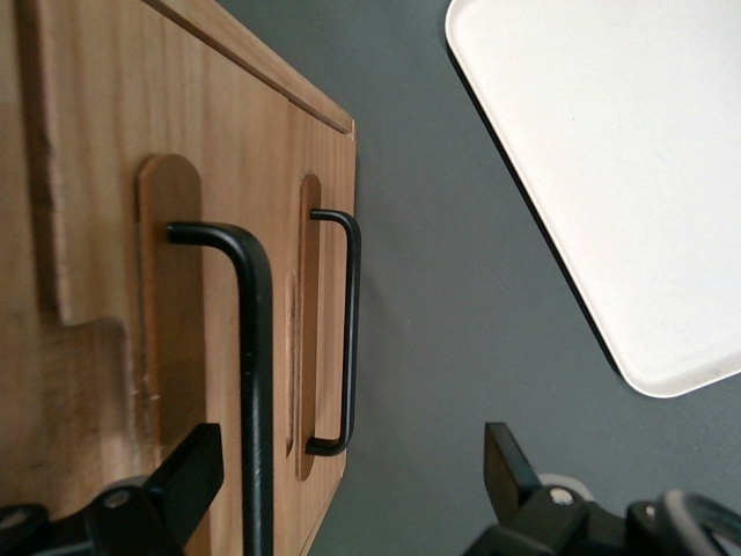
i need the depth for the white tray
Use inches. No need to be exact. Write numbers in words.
Fourteen inches
